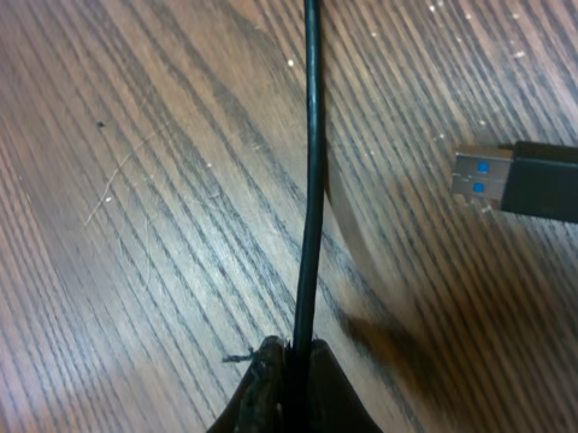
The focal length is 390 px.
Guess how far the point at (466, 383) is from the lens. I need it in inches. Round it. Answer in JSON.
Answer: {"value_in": 4}
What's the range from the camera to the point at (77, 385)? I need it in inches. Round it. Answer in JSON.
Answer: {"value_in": 6}
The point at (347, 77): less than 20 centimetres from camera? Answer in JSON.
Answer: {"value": true}
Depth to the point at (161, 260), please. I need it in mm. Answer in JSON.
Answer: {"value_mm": 140}
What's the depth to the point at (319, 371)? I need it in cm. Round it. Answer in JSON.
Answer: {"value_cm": 7}
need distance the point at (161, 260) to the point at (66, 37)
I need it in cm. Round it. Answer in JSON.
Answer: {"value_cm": 9}
